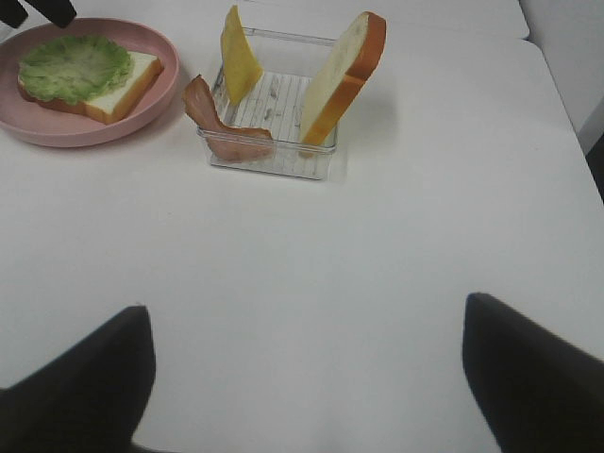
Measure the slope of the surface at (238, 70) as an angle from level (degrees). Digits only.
78
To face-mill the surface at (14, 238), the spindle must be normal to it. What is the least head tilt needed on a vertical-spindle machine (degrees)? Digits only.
0
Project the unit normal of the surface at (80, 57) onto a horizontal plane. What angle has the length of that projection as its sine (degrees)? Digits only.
2
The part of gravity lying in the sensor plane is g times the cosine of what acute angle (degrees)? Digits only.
53
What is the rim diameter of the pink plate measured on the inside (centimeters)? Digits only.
19
